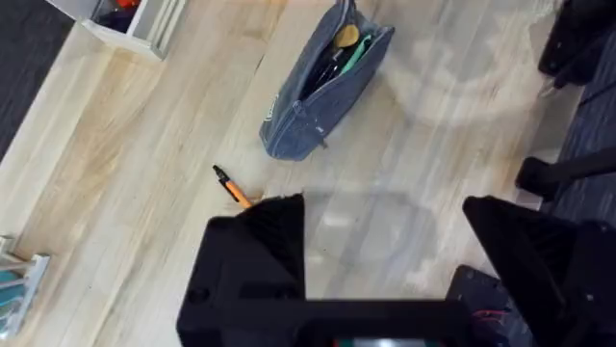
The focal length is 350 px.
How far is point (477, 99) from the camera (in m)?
0.50
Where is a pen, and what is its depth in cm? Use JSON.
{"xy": [225, 181], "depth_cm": 50.8}
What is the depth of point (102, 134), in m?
0.54
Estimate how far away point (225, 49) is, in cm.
54.4
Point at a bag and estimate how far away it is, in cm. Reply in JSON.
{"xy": [306, 111], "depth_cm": 43.5}
